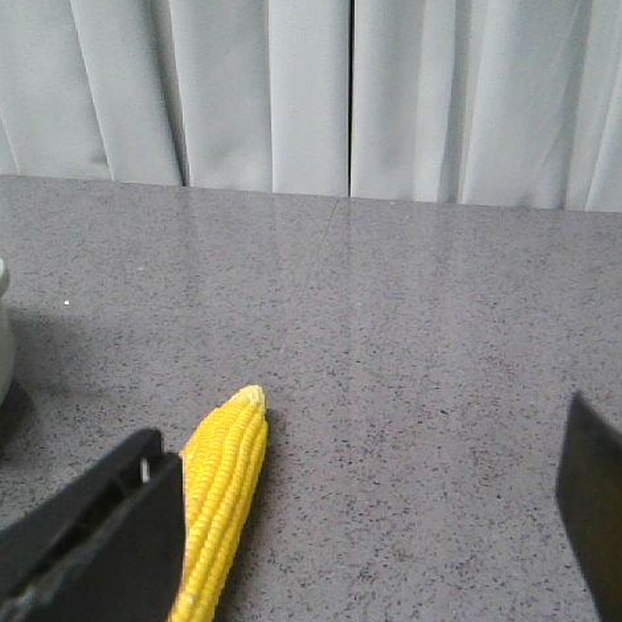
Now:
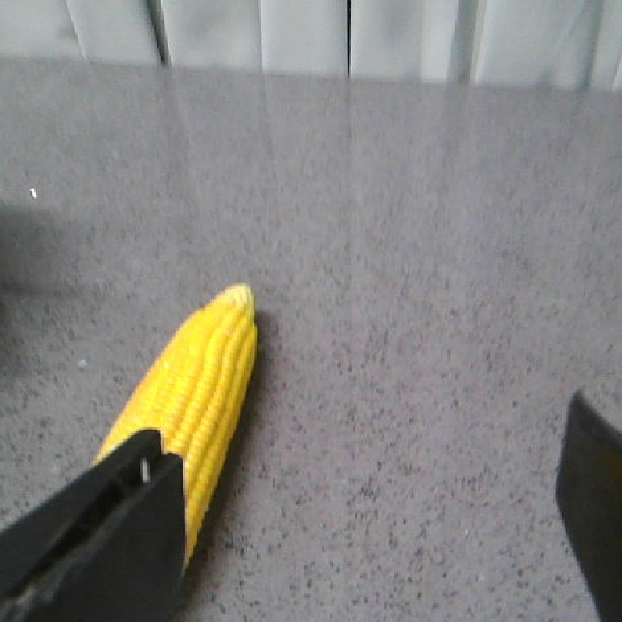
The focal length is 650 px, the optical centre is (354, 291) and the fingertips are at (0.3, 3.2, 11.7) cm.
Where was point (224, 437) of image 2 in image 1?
[238, 522]
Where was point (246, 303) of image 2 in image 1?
[258, 401]
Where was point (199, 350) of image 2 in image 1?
[218, 441]
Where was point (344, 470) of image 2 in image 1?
[345, 556]
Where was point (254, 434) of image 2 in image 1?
[263, 523]
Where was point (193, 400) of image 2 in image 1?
[212, 486]
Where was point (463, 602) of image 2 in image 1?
out of view
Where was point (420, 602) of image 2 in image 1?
out of view
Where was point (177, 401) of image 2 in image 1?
[200, 487]
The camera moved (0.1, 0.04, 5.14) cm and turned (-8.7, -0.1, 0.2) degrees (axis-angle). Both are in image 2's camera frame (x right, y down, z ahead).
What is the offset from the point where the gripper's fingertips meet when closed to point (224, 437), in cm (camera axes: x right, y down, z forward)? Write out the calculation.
Same point in image 1: (238, 522)
Lens distortion: small, but there's too little parallax to triangulate reliably
Depth by eye ≈ 29.1 cm
Right of the camera = (x − centre x) × depth ÷ focal length = (224 − 354) × 29.1 ÷ 650 = -5.8 cm
Down from the camera = (y − centre y) × depth ÷ focal length = (437 − 291) × 29.1 ÷ 650 = 6.5 cm
Offset = (right, down, depth) − fingertips = (-5.8, 6.5, 29.1) − (0.3, 3.2, 11.7) = (-6.1, 3.3, 17.4) cm
If I closed now, would that point be between the fingertips? no
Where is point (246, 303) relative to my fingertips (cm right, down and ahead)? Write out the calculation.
Same point in image 1: (258, 401)
Lens distortion: small
Without the rotation = (258, 401) rotated by (8.7, 0.1, -0.2) degrees = (261, 302)
Parallax in x = 261 − 246 = 15 px
Pixels from centre = 261 − 354 = -93 px
Depth = (focal length × move right − pixels from centre × move ahead) ÷ parallax = (650 × 0.1 − (-93) × 5.14) ÷ 15 = (65 − (-478.02)) ÷ 15 = 543.02 ÷ 15 = 36.2 cm
Right of the camera = (x − centre x) × depth ÷ focal length = (246 − 354) × 36.2 ÷ 650 = -6.0 cm
Down from the camera = (y − centre y) × depth ÷ focal length = (303 − 291) × 36.2 ÷ 650 = 0.7 cm
Offset = (right, down, depth) − fingertips = (-6.0, 0.7, 36.2) − (0.3, 3.2, 11.7) = (-6.3, -2.5, 24.5) cm
If I closed now, would that point be between the fingertips? no
